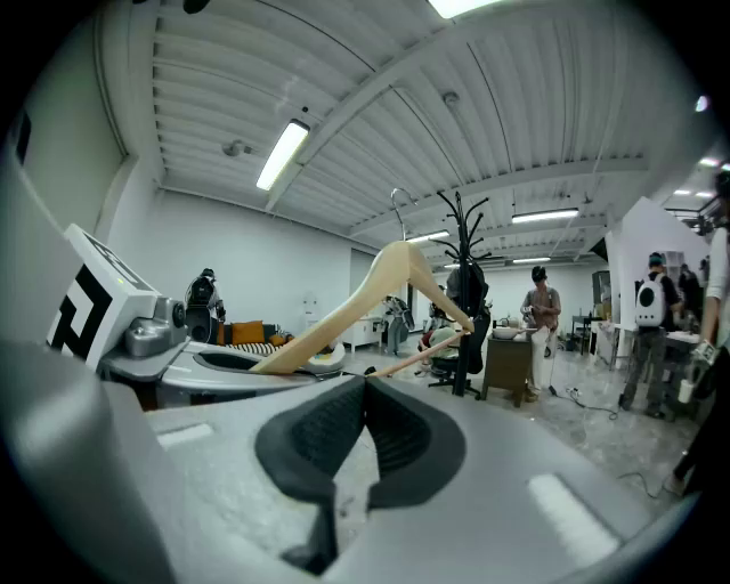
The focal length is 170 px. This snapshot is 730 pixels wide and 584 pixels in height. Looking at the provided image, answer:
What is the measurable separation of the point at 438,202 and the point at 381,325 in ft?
10.055

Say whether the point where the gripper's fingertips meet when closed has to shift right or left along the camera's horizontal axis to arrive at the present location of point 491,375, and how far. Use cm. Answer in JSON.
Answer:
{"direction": "right", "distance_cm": 145.7}

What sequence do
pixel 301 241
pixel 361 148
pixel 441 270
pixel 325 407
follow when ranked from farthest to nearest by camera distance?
pixel 441 270, pixel 301 241, pixel 361 148, pixel 325 407

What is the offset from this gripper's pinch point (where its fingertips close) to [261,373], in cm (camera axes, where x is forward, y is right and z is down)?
(-0.1, -6.8, 0.6)

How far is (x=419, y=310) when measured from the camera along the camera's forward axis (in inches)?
249.90

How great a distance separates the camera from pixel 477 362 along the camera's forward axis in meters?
1.775

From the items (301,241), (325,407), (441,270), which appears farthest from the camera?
(441,270)

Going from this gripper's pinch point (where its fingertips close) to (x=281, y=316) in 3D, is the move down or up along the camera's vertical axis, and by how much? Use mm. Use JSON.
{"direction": "down", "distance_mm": 429}

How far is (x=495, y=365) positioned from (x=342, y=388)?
2256mm

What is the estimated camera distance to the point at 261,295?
2.903 m

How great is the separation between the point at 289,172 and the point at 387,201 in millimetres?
1784

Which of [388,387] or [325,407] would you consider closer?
[325,407]

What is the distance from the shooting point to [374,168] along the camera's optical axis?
2.152 meters

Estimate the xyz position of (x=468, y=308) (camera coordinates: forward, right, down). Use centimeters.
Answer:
(80.7, 52.7, 8.7)

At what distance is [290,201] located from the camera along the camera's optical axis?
2901mm

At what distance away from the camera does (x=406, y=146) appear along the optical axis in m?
1.721

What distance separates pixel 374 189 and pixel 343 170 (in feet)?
2.153

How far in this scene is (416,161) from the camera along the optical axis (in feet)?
6.408

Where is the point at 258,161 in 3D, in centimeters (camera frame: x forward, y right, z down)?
(184.0, -150.9, -183.2)

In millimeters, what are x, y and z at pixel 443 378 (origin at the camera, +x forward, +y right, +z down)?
(2334, 1178, 1319)

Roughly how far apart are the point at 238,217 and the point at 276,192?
1022 millimetres

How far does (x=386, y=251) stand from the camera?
179mm

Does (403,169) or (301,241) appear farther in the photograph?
(301,241)

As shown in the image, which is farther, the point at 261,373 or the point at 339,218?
the point at 339,218

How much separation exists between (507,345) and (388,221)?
292.8cm

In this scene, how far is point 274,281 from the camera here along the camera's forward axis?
3063 millimetres

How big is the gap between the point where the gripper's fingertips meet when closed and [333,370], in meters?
2.916
